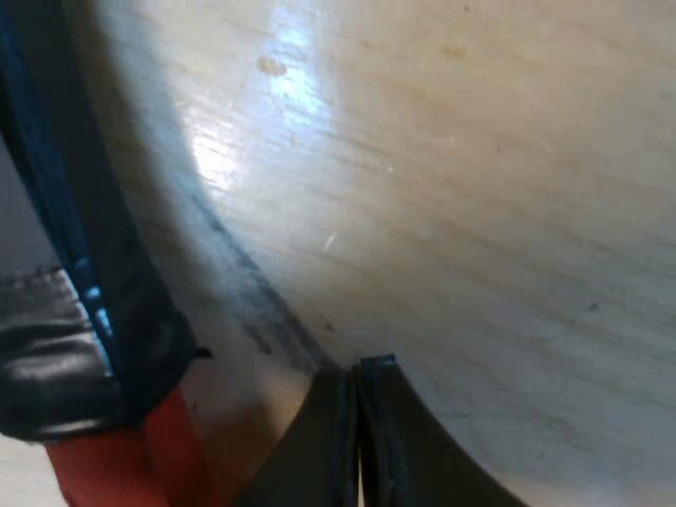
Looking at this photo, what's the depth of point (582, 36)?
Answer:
Approx. 9.8 centimetres
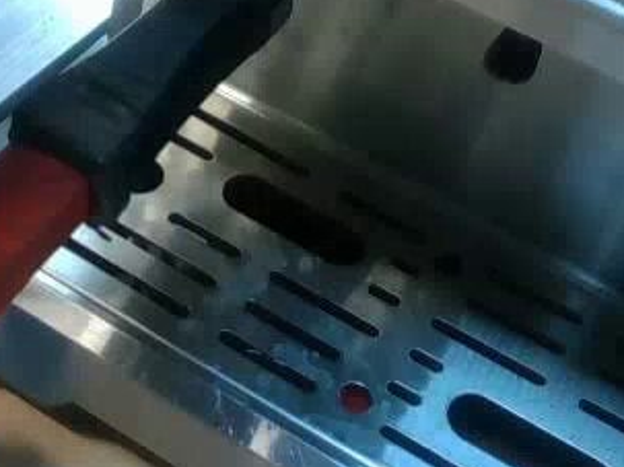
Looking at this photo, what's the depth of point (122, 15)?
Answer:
Approx. 49.2 centimetres
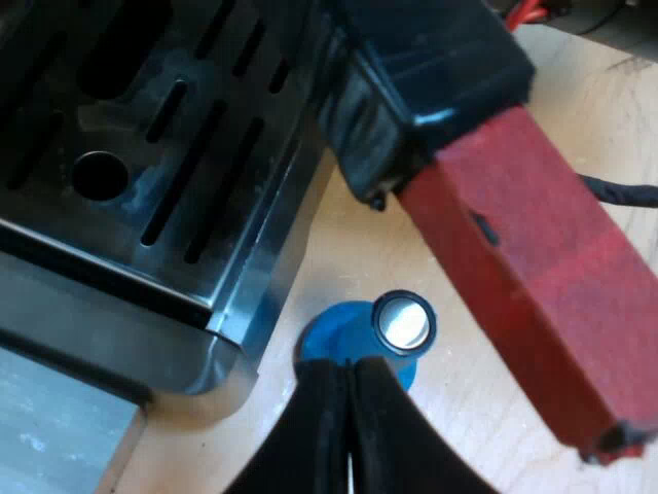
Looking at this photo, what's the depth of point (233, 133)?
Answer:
Approx. 23.8 centimetres
